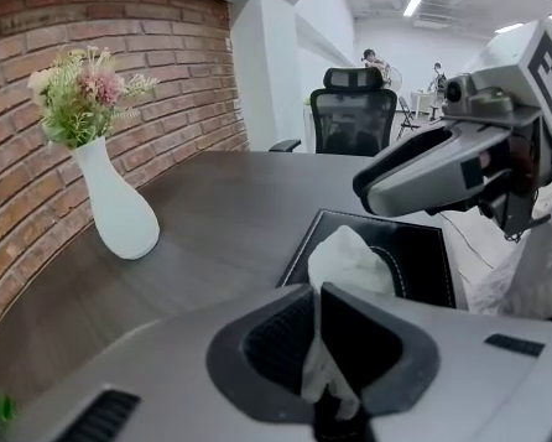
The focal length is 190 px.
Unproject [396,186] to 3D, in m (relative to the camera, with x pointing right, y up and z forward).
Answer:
(0.071, 0.019, 0.094)

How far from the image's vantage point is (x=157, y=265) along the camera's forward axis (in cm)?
29.2

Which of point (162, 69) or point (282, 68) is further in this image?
point (282, 68)

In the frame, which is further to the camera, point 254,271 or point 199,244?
point 199,244

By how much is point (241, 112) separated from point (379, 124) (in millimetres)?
777

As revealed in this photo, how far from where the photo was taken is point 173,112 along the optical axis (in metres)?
0.597

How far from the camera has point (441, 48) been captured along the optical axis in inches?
87.14

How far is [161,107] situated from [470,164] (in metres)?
0.789

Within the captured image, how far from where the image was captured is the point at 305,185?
1.368 feet

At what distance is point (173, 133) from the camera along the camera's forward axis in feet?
2.044

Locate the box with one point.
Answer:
(417, 251)

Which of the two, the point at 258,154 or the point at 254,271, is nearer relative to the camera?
the point at 254,271

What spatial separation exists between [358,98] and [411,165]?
1.098 m

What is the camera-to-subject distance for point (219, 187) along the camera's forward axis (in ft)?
1.534

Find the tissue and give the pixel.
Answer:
(350, 261)

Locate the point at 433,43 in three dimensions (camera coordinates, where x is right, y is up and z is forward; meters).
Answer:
(3.592, 4.226, 2.246)

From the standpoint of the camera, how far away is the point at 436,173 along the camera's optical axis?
0.079m

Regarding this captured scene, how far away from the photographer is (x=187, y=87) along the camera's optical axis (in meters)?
0.604

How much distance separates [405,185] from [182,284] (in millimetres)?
290
